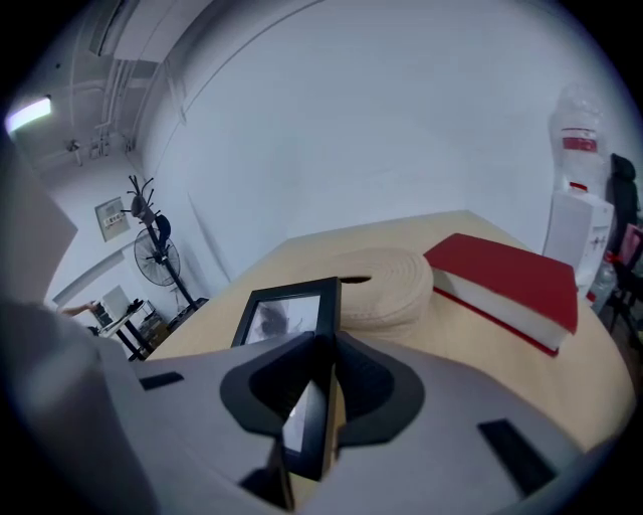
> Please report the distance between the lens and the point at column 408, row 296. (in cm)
Roughly 14.8 centimetres from the viewpoint.
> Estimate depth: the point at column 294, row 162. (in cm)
Roughly 70.9 centimetres from the viewpoint.
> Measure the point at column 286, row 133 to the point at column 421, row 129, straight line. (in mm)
My estimate is 636 millimetres.
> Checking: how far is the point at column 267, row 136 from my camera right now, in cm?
About 67.4 centimetres from the camera.
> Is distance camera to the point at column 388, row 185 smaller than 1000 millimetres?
Yes
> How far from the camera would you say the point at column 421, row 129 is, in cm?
Approximately 45.3 centimetres.
